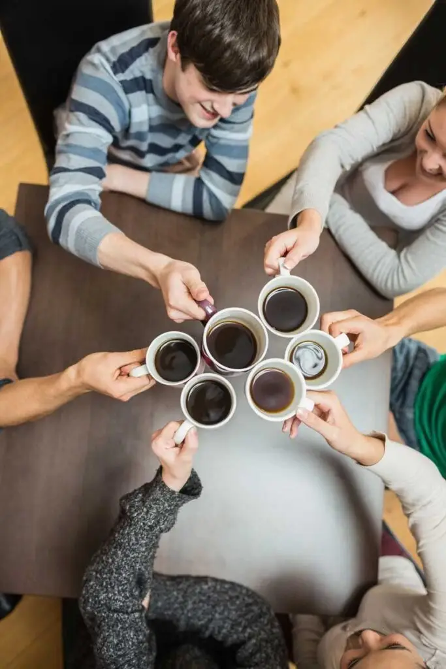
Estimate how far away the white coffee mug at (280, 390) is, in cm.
78.9
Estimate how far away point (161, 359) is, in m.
0.812
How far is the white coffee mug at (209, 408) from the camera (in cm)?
79.2
